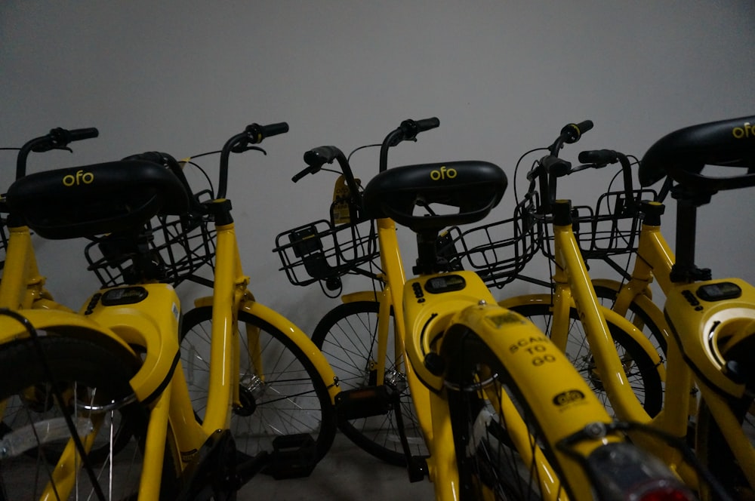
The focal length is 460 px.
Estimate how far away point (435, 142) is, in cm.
128.7
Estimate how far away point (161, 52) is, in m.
1.24
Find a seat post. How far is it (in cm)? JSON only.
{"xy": [688, 235], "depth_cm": 76.4}
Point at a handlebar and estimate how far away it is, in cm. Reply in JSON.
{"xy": [225, 153], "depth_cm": 94.2}
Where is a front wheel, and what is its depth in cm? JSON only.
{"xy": [362, 370], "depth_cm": 134.9}
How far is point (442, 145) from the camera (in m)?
1.29
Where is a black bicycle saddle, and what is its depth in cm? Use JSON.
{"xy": [95, 198], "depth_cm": 68.8}
